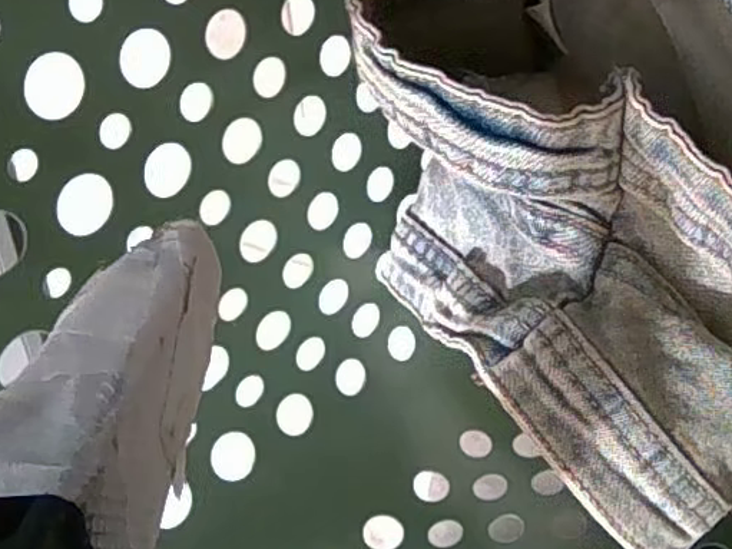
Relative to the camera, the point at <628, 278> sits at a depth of two hundred thirty-two millimetres.
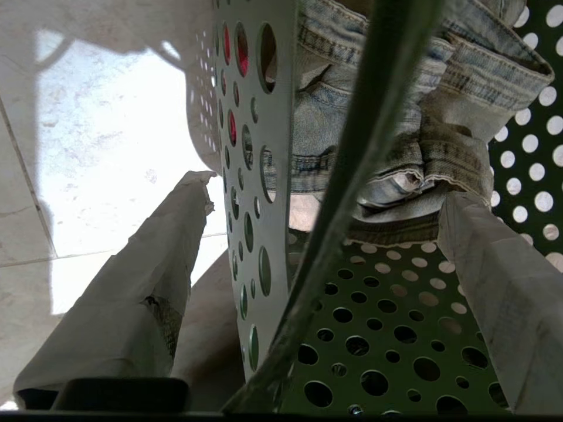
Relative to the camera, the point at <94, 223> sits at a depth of four hundred twenty-three millimetres.
